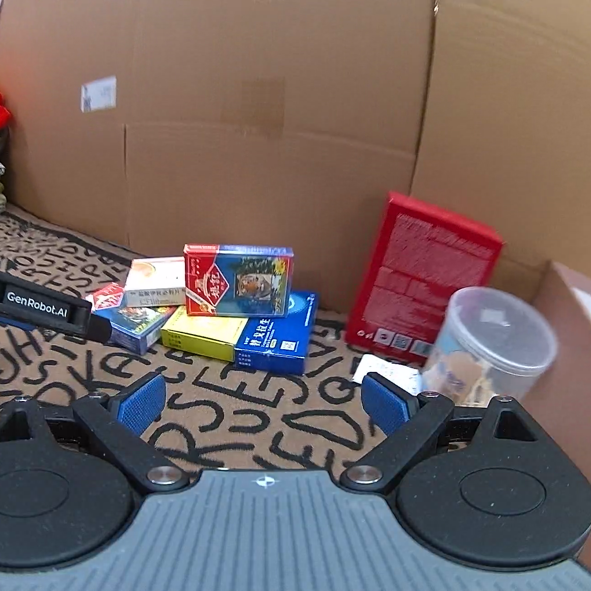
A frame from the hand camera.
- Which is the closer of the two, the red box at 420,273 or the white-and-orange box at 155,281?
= red box
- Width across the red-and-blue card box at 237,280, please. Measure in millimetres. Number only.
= 63
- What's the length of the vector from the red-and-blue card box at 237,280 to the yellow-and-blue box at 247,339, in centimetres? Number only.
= 5.0
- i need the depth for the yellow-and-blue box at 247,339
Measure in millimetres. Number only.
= 278
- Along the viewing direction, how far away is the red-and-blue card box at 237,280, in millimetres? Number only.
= 287
